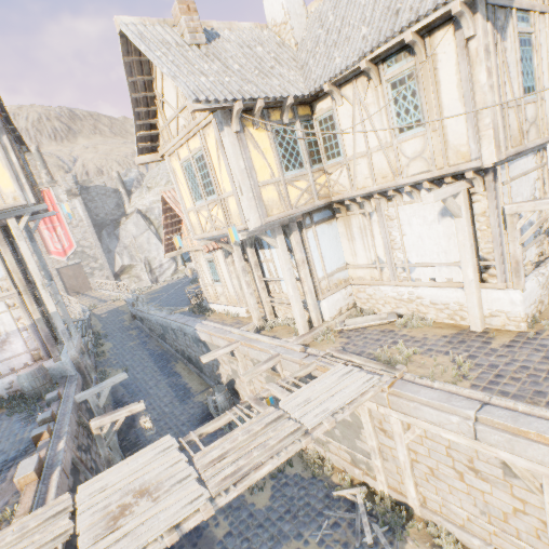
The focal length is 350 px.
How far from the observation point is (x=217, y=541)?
8.56 meters

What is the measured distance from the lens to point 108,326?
25528mm

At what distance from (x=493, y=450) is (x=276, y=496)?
243 inches

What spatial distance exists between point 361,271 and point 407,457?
5.99 meters

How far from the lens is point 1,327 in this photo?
43.3 feet

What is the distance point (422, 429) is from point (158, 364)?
52.0ft

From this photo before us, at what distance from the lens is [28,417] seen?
11260mm

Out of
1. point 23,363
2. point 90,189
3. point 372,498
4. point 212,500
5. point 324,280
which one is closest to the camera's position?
point 212,500

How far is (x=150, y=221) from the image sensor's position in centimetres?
5032

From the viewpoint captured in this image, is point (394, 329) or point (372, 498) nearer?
point (372, 498)

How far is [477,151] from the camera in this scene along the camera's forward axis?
294 inches

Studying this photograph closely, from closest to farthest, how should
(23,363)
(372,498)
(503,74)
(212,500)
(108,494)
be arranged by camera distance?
(212,500) → (108,494) → (503,74) → (372,498) → (23,363)

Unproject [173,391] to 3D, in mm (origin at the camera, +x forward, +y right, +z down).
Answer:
(16736, -5018, 5832)

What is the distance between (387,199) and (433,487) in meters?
7.35

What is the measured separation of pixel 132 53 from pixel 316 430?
35.5ft

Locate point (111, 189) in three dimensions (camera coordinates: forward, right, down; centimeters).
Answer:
(5003, -2347, -1212)

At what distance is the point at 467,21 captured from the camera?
6809 mm

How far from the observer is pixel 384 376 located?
7.76 metres

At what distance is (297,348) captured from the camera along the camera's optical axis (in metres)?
10.2

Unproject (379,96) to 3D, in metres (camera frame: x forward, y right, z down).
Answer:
(8.74, 2.56, -4.31)

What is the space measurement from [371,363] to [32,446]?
9507 mm

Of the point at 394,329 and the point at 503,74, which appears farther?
the point at 394,329

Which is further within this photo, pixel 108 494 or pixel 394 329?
pixel 394 329
